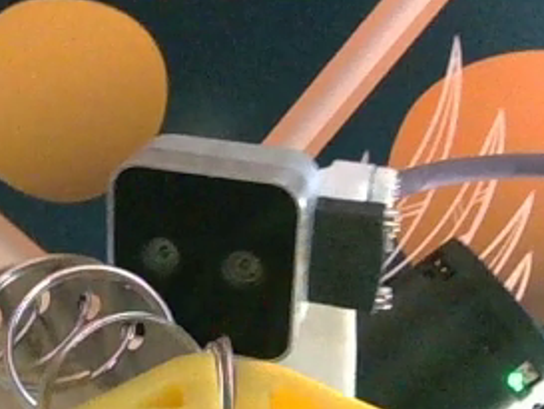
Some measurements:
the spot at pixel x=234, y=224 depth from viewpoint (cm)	17
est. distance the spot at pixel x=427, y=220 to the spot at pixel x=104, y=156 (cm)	28
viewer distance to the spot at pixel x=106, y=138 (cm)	66
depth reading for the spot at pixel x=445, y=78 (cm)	65
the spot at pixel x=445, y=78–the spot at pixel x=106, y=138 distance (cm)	29
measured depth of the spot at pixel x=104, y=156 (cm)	67
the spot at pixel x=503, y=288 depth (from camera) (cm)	24
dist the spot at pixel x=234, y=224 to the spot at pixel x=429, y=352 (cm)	10
